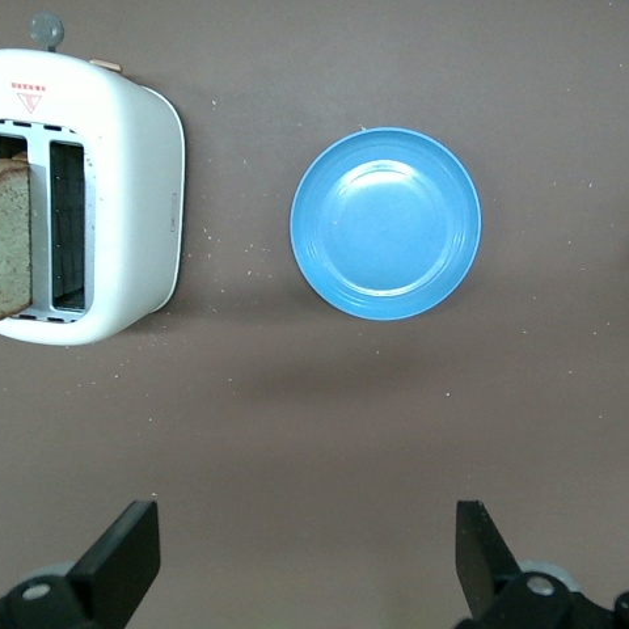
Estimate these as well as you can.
Input: How long is a straight line from the fingertips to the toaster near 114,197 (cm)?
Output: Close to 31.4 centimetres.
